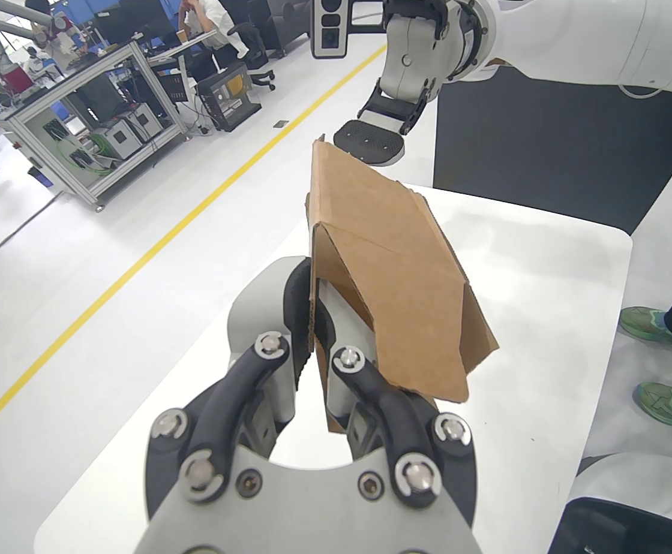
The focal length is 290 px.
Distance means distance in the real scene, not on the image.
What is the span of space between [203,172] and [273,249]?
4.135 ft

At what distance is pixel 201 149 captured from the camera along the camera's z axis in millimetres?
2592

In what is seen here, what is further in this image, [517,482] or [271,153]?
[271,153]

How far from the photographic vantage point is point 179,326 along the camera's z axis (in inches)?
57.01

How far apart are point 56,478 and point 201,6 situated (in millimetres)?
3600

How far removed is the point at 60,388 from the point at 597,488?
2218 mm

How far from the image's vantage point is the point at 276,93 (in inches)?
117.74

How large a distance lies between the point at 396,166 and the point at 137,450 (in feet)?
6.190

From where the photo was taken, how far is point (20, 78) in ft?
6.035

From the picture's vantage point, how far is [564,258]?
49.3cm

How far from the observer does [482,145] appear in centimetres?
108.3

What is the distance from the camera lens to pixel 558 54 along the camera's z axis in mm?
277

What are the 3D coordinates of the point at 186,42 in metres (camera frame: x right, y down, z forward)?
(-1.243, -1.980, 2.233)

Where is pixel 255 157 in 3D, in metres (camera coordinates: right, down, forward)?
(-0.652, -0.967, 2.279)

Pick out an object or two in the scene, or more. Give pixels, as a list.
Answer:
- carton (391,276)

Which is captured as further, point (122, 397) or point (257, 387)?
point (122, 397)

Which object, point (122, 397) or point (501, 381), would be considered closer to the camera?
point (501, 381)

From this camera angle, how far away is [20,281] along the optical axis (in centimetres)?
204.9
